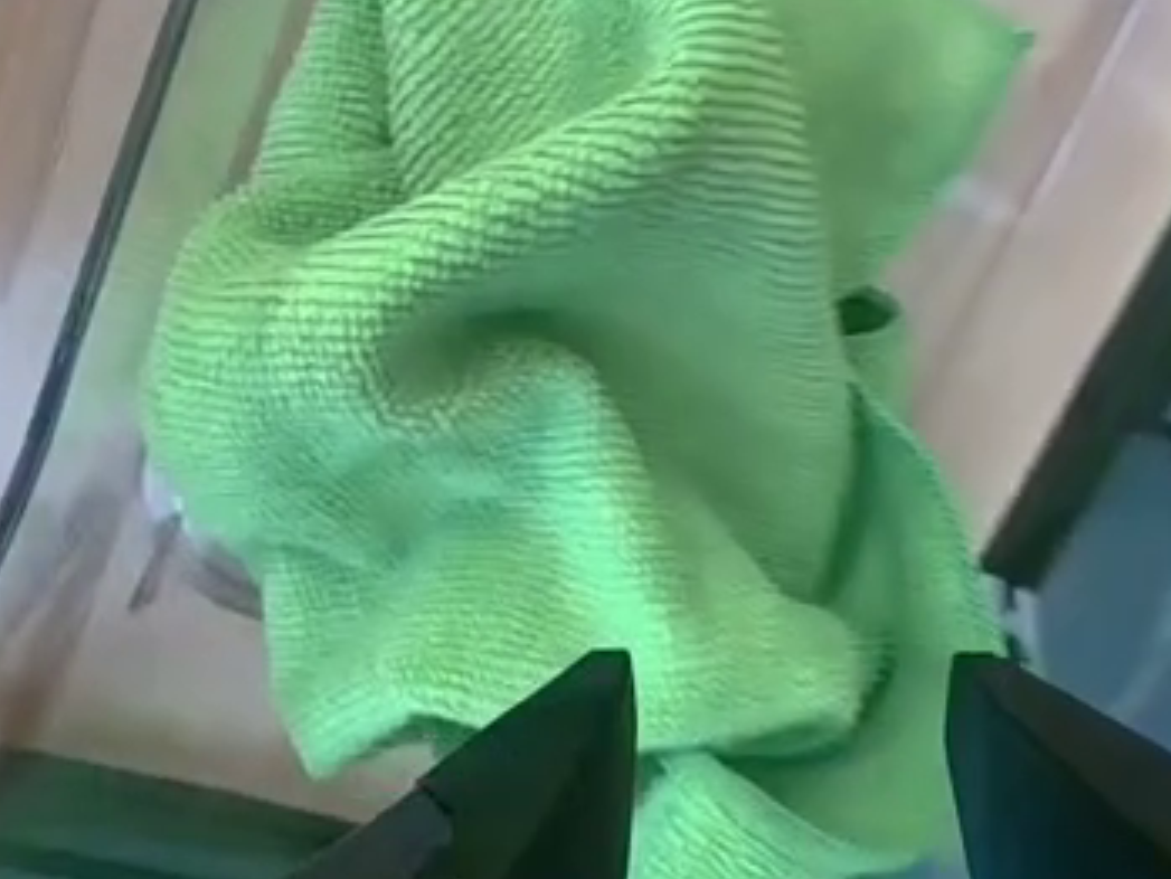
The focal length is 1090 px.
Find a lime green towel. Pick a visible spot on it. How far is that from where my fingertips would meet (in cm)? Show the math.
Where the fingertips would meet: pixel (806, 709), depth ≈ 11.0 cm
Lime green towel: pixel (582, 380), depth ≈ 14.8 cm
Forward = object depth − fingertip depth = 14.8 − 11.0 = 3.8 cm
Right of the fingertips ≈ -2.7 cm
Down from the fingertips ≈ -3.8 cm
Straight-line distance = √(forward² + right² + down²) = √(3.8² + (-2.7)² + (-3.8)²) = 6.0 cm
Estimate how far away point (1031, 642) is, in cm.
29.0
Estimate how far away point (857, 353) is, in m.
0.215
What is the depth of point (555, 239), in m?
0.137
